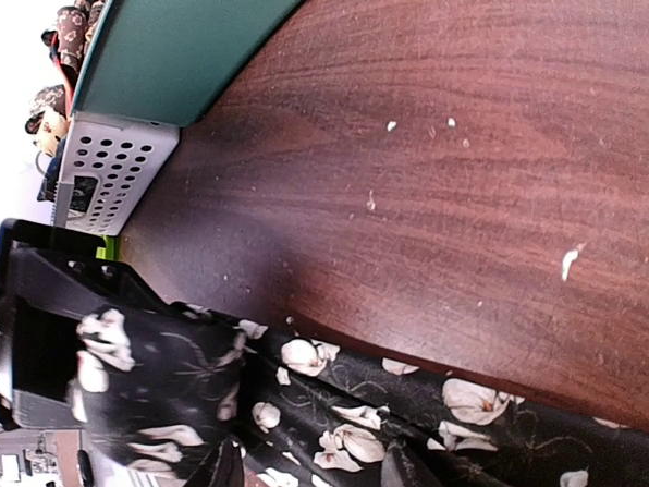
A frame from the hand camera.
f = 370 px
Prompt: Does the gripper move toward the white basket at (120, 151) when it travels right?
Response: no

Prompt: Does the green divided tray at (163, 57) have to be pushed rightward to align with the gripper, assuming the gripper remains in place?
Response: yes

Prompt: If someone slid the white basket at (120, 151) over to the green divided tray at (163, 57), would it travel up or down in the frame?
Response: up

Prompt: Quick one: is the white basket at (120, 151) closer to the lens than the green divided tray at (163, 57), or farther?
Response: farther

